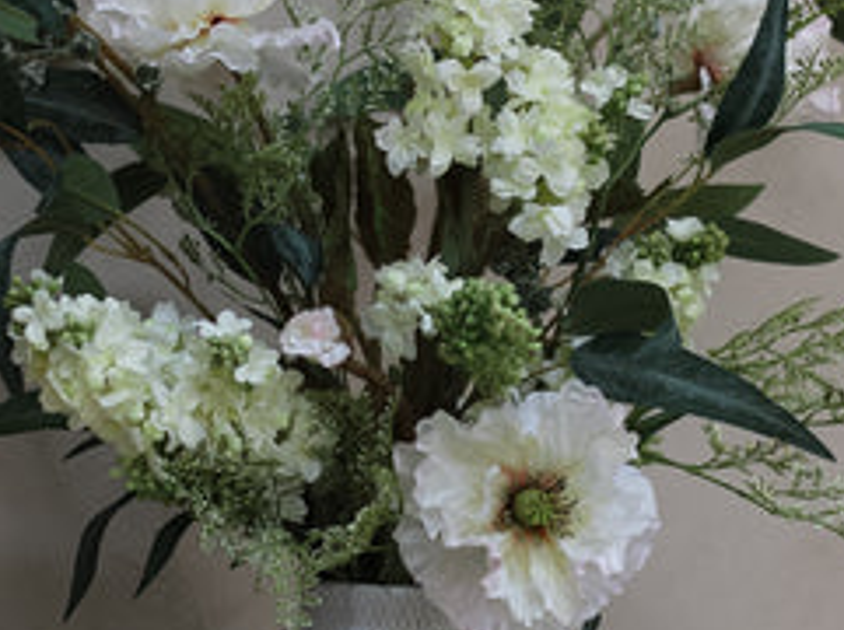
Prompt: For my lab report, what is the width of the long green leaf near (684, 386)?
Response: 0.03 meters

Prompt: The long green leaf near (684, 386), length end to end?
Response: 0.13 meters

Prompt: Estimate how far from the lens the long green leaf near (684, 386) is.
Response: 1.65 meters

